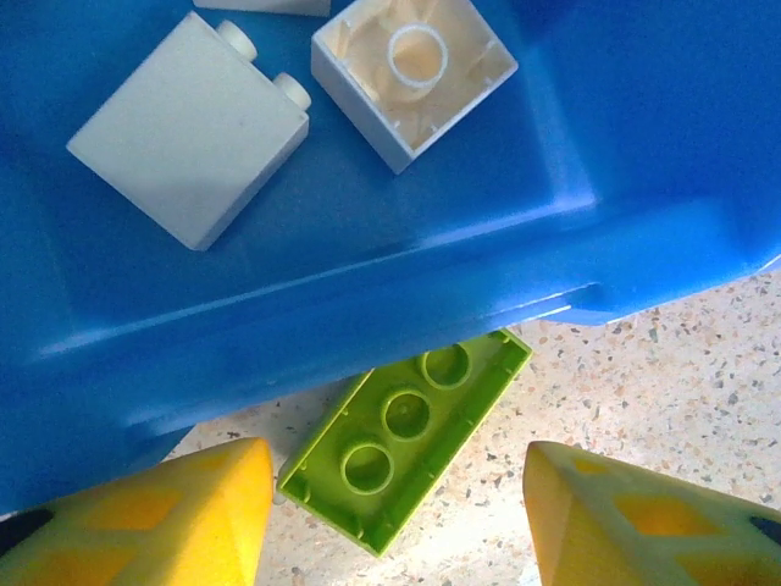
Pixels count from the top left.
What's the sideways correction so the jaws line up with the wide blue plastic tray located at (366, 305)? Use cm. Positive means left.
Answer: +0.5
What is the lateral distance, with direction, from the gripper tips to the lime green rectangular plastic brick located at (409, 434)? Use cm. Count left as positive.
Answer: -0.3
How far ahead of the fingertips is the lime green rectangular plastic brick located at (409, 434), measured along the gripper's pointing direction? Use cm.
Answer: 2.1
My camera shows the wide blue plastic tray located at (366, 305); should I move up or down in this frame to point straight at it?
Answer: up
